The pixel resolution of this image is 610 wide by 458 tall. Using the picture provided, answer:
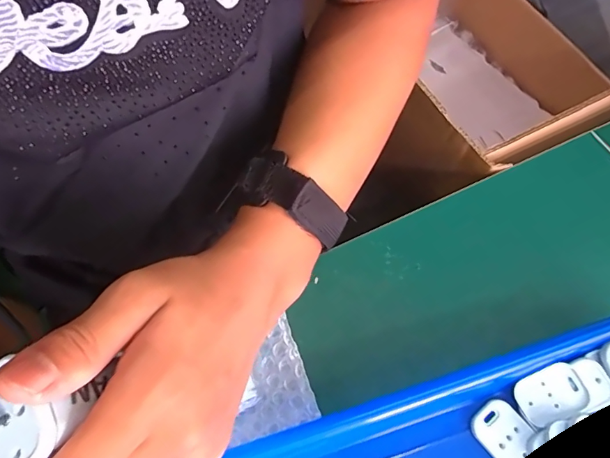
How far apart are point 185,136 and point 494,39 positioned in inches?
27.12

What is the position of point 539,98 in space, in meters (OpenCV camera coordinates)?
(0.386, -0.215, 0.723)

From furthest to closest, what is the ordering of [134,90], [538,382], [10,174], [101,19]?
[538,382] > [10,174] > [134,90] > [101,19]

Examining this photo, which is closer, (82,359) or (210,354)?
(82,359)

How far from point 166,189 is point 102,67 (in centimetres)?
10.8

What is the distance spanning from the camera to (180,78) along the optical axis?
0.204m

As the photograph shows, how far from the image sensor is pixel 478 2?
0.750 meters

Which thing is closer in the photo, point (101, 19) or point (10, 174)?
point (101, 19)

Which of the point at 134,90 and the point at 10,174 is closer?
the point at 134,90

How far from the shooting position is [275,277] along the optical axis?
23.0 centimetres

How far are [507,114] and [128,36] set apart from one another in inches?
28.99

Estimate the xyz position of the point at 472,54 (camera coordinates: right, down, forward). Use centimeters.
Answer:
(29.7, -31.1, 78.3)

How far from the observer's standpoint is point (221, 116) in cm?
26.1

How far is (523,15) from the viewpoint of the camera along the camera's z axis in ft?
2.265

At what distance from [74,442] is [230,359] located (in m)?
0.067

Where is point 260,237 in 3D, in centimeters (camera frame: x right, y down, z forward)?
(-2.3, 0.5, 22.9)

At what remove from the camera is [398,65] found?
0.266m

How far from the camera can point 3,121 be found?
7.51 inches

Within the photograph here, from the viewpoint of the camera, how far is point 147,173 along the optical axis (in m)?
0.269

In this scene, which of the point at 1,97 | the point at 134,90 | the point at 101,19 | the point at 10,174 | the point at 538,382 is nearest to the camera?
the point at 101,19

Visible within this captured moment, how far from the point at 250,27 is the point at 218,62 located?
0.073ft

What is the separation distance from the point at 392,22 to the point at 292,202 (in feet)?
0.437

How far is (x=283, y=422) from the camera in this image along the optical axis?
0.282 meters
